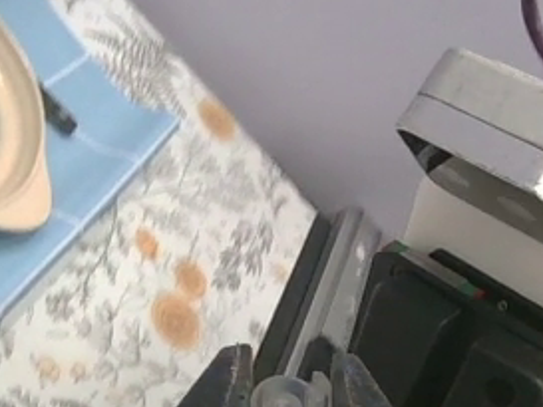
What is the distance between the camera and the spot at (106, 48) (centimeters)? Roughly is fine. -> ~60 cm.
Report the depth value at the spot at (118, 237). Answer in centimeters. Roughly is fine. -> ~50 cm.
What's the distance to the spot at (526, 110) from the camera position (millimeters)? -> ~165 mm.
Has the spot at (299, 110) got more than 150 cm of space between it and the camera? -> No.
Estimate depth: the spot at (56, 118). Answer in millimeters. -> ~503 mm.
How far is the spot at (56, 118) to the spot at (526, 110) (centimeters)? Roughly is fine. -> ~39 cm.
